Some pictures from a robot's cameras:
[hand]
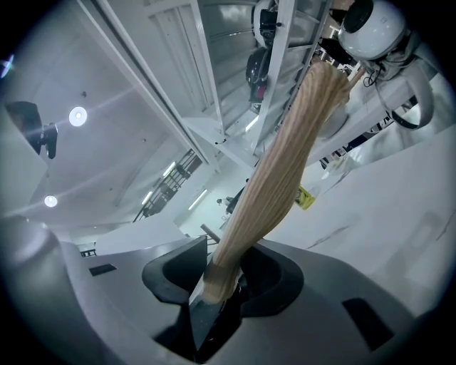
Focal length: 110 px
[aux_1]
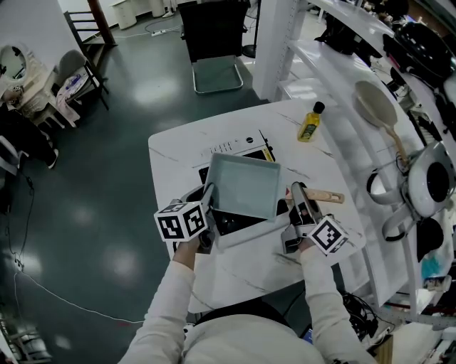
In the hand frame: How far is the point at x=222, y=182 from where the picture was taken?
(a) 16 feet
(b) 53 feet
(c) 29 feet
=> (a)
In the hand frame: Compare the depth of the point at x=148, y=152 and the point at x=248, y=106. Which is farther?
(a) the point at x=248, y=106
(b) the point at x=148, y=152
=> (b)
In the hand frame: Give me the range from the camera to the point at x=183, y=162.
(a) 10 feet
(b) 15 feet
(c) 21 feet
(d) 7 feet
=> (b)
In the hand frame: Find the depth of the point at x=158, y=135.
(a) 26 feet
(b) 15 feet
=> (b)
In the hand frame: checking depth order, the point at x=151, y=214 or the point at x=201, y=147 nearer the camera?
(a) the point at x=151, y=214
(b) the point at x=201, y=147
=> (b)
